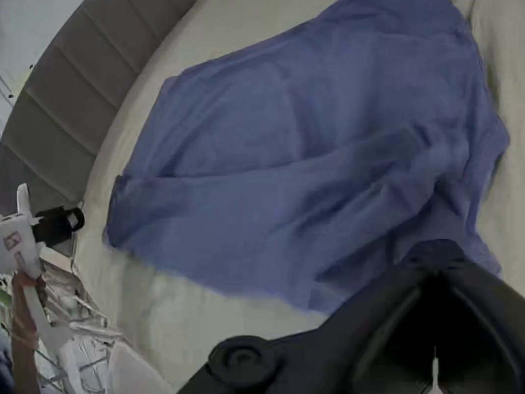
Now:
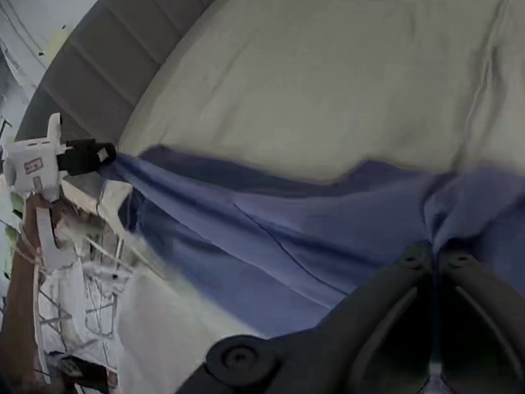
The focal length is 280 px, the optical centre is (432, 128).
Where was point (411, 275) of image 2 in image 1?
on the gripper
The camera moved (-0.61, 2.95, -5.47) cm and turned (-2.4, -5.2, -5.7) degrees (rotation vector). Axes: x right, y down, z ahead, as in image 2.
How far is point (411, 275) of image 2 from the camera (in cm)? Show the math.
Same point in image 1: it moves with the camera, so can't triangulate
Estimated depth ≈ 8.0 cm
